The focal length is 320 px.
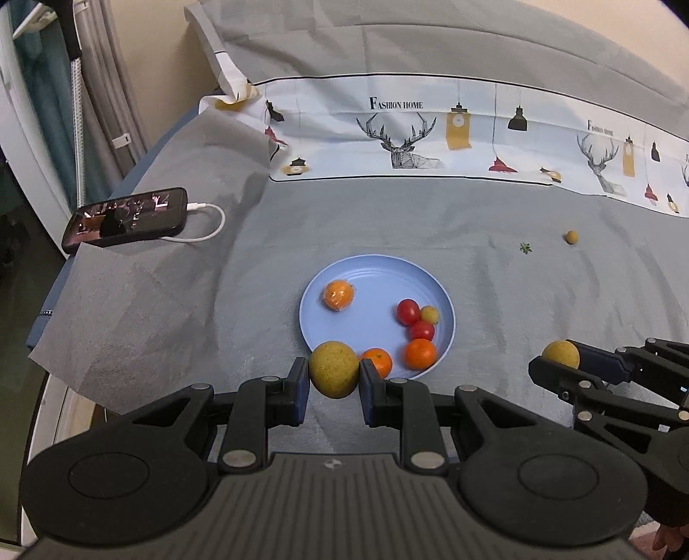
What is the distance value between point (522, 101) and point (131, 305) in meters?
0.892

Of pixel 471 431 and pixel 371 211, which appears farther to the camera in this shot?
pixel 371 211

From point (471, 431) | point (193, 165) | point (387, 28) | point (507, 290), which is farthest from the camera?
point (387, 28)

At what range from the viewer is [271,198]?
0.602 m

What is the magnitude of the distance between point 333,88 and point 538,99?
52.7cm

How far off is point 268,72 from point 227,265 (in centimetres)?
47.0

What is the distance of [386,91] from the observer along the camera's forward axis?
62.5cm

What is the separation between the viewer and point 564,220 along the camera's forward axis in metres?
0.559

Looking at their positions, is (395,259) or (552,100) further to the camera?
(552,100)

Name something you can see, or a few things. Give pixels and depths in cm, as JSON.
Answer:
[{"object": "small yellow fruit", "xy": [571, 237], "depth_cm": 51.1}]

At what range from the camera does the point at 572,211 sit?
0.577 m

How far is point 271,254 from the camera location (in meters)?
0.496

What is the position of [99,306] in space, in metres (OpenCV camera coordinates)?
(-0.217, 0.016, 0.235)

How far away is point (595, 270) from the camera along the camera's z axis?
469mm

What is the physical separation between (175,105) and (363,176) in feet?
2.299

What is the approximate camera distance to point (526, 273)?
1.553 ft

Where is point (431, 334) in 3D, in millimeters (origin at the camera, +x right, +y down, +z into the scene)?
(120, 58, 389)

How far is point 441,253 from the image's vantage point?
507 millimetres
